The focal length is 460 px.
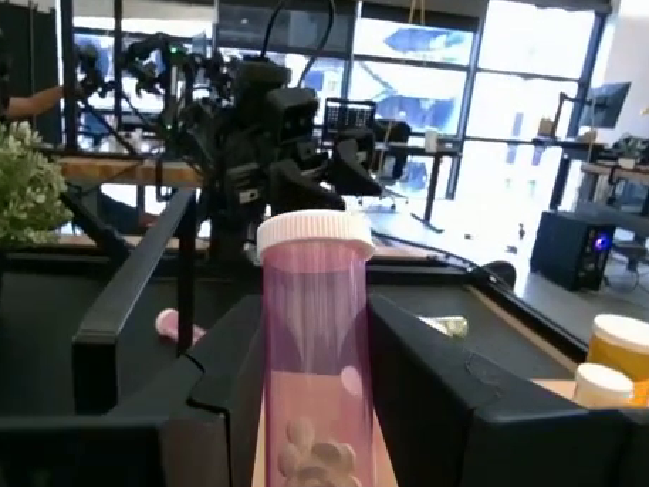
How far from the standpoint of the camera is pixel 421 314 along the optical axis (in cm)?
58.0

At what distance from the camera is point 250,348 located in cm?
7.7

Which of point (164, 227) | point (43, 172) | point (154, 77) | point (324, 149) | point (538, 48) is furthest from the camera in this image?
point (538, 48)

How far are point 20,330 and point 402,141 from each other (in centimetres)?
362.0

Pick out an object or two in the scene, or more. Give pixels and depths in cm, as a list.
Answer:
- white cap [315, 233]: 9.7 cm
- slim pink bottle [315, 372]: 9.0 cm

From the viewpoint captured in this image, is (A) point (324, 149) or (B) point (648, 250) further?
(B) point (648, 250)

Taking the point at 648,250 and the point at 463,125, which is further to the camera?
the point at 463,125

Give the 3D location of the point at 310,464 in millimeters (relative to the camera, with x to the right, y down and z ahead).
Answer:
(-3, 40, 84)

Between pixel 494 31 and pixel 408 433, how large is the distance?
4.585m

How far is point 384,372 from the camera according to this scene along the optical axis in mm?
94

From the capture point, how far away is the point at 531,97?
166.23 inches

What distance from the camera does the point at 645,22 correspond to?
3.745 meters

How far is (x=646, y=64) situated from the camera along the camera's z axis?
144.72 inches

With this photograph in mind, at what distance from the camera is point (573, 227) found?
2.900 m

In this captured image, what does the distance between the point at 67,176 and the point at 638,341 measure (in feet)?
5.184

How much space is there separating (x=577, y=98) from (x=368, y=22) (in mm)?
1740

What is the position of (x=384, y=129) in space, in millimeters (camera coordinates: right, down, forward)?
(477, -928, 3839)

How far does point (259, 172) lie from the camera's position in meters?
0.463
